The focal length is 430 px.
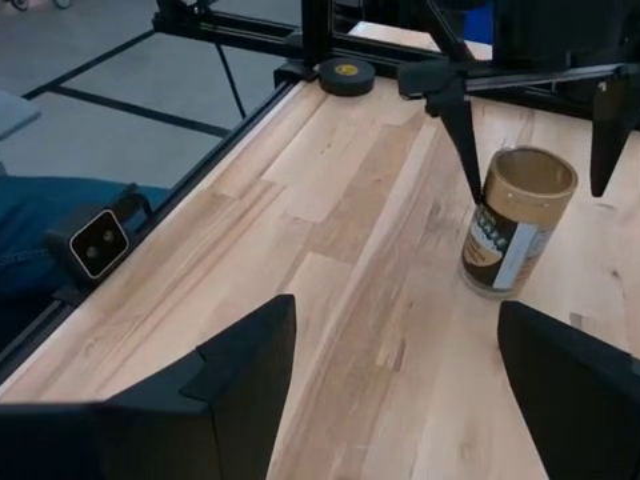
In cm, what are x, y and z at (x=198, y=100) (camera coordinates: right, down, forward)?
(-62.3, -71.9, 229.6)

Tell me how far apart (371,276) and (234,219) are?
5.61 inches

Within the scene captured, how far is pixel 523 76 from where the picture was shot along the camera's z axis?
0.869ft

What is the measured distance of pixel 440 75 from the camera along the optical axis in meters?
0.27

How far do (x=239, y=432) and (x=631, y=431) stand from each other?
59mm

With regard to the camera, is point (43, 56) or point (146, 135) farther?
point (43, 56)

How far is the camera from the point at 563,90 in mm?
537

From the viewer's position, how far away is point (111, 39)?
2.84 m

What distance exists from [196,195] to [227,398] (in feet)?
1.29

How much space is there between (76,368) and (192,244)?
129mm

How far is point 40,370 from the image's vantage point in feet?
1.03

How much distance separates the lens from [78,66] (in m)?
2.58

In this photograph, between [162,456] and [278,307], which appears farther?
[278,307]

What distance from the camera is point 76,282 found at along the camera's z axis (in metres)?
0.35

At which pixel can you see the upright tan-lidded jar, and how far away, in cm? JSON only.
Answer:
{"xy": [514, 219], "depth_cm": 28.4}

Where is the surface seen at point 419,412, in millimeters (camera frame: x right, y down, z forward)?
(67, 115, 283)

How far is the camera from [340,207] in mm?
424

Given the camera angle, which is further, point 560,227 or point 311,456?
point 560,227
